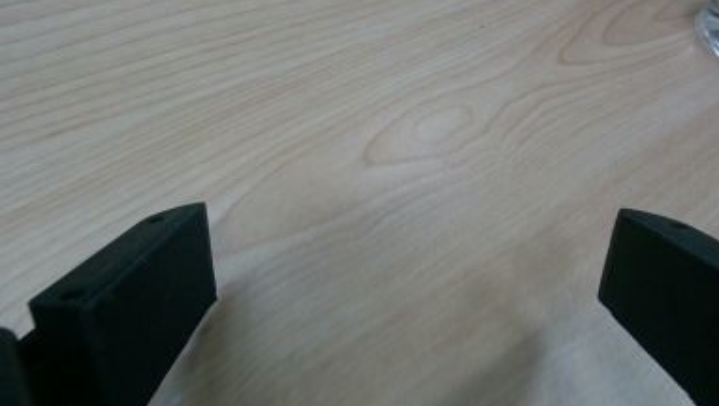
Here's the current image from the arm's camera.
Question: Tell me how far into the scene the spot at pixel (243, 234) sits, measured from the camera. Give it in mm.
Answer: approximately 115 millimetres

Question: how far between the spot at pixel (183, 83) and the spot at pixel (339, 386)
Give it in mm.
Answer: approximately 110 millimetres

Question: Please tell me the depth of the spot at pixel (183, 361) as seen from the camera. Give it in mm.
Answer: approximately 97 millimetres

Question: Which of these two is further from the camera: the spot at pixel (339, 386), the spot at pixel (177, 230)?
Answer: the spot at pixel (339, 386)

Question: For the log: distance between the spot at pixel (183, 361) and the spot at pixel (145, 256), in mm?
Answer: approximately 42 millimetres

